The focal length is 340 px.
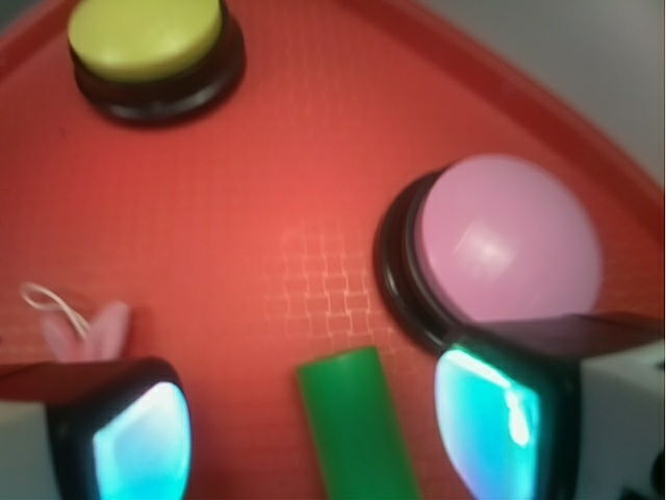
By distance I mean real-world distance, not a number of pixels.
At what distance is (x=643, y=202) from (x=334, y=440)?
0.20m

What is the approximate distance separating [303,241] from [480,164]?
0.264 feet

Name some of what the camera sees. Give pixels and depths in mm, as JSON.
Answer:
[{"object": "cylinder", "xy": [358, 427], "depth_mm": 107}]

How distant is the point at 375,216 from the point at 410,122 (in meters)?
0.06

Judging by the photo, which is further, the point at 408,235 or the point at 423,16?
the point at 423,16

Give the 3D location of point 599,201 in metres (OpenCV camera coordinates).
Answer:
(0.153, -0.029, 0.174)

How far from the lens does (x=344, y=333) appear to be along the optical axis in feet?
0.48

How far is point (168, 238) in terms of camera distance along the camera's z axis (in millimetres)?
151

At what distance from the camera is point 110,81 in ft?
0.48

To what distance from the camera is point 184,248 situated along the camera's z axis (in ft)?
0.49

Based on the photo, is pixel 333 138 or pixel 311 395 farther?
pixel 333 138

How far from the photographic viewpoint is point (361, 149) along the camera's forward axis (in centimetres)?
17.2

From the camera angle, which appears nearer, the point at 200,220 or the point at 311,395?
the point at 311,395

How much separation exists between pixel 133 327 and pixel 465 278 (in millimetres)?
132

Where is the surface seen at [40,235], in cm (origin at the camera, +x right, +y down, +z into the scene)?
(-12.5, -0.9, 14.7)

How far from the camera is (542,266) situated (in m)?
0.12

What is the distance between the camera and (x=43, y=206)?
151 millimetres

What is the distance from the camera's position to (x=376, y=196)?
0.17 m
